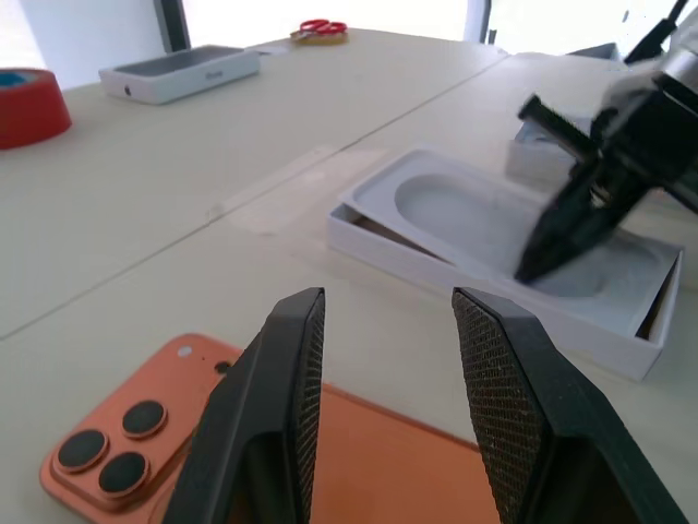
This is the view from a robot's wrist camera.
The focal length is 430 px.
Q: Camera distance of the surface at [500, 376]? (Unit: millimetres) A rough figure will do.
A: 74
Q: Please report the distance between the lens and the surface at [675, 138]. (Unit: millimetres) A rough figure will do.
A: 183
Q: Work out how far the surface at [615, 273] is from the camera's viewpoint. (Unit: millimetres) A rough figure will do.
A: 230
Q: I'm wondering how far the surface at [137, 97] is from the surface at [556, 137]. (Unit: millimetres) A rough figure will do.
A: 473
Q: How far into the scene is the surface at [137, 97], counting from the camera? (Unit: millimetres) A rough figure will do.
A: 502
